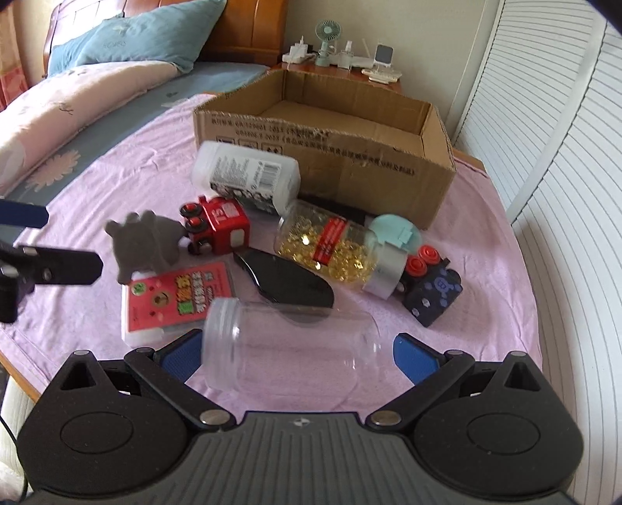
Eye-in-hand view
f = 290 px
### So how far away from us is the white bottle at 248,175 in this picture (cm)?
about 21.0 centimetres

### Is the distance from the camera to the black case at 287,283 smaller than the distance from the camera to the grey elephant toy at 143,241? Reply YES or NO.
NO

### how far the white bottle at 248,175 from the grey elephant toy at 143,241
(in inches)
about 3.7 inches

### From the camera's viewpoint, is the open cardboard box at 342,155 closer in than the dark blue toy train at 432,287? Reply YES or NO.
NO

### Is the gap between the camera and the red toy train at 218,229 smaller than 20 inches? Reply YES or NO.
YES

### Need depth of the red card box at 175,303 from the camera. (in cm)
about 18.3 centimetres

